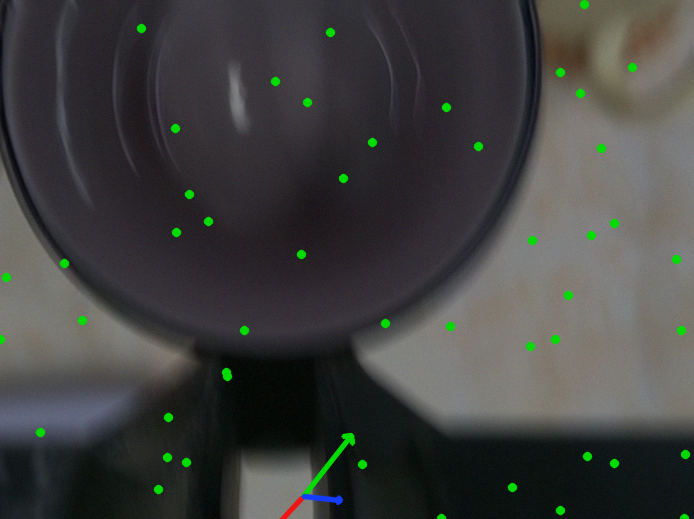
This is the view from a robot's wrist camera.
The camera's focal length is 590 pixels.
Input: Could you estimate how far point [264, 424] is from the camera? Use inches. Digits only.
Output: 4.5
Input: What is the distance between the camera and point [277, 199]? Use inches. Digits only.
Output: 5.0
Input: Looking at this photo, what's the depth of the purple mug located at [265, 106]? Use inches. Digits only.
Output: 4.9
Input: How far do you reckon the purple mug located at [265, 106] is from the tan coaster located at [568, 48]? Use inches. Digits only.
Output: 7.4
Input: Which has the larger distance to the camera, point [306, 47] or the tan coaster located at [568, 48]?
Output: tan coaster located at [568, 48]
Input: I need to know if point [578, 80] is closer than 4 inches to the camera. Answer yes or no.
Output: No.
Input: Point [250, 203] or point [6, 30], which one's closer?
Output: point [6, 30]
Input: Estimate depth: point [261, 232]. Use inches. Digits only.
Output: 4.9
